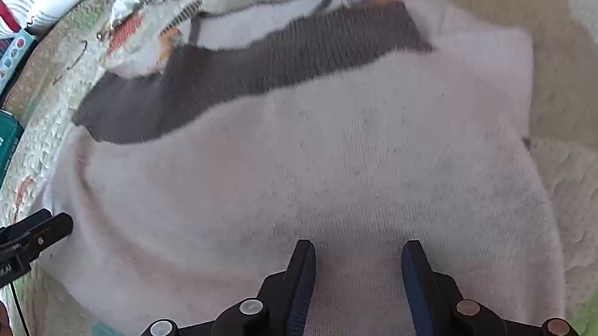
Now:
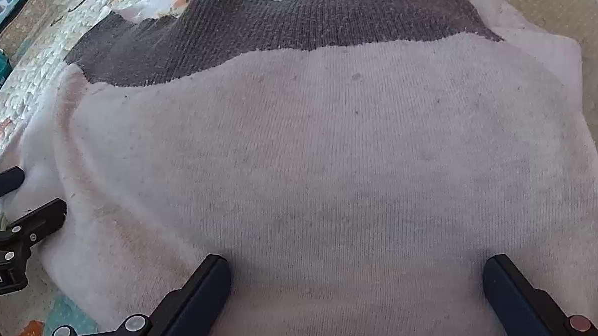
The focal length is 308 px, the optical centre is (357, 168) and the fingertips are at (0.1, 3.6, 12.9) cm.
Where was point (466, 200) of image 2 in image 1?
[395, 204]
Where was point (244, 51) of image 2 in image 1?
[212, 104]
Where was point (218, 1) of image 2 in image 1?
[191, 59]
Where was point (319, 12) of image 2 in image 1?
[272, 55]
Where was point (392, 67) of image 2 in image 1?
[331, 97]
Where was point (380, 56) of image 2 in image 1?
[320, 89]
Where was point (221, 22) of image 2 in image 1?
[195, 78]
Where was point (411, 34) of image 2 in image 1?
[347, 62]
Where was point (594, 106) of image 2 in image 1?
[550, 93]
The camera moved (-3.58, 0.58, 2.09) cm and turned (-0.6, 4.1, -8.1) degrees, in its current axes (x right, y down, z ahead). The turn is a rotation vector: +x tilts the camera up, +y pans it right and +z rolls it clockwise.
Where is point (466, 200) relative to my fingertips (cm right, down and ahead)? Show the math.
Same point in image 1: (395, 204)
Lens distortion: small
With the camera's turn undone = (395, 204) rotated by (0.6, -4.1, 8.1) degrees = (368, 204)
Shift in x = 368 − 466 = -98 px
Pixels from centre = 368 − 357 = 11 px
Depth = (focal length × move right − pixels from centre × move ahead) / shift = (308 × (-3.58) − 11 × 2.09) / (-98) = (-1102.64 − 22.99) / (-98) = -1125.63 / (-98) = 11.5 cm
Right of the camera ≈ 4.2 cm
Down from the camera ≈ 1.2 cm
From the fingertips = (right, down, depth) − fingertips = (4.2, 1.2, 11.5) − (0.1, 3.6, 12.9) = (4.1, -2.4, -1.4) cm
Would the fingertips close on that exact spot? no
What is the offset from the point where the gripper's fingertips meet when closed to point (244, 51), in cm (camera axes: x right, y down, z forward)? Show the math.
Same point in image 1: (212, 104)
Lens distortion: too large to triangulate
Depth ≈ 14.5 cm
Right of the camera ≈ -6.0 cm
Down from the camera ≈ -6.1 cm
From the fingertips = (right, down, depth) − fingertips = (-6.0, -6.1, 14.5) − (0.1, 3.6, 12.9) = (-6.1, -9.7, 1.6) cm
Would the fingertips close on that exact spot? no
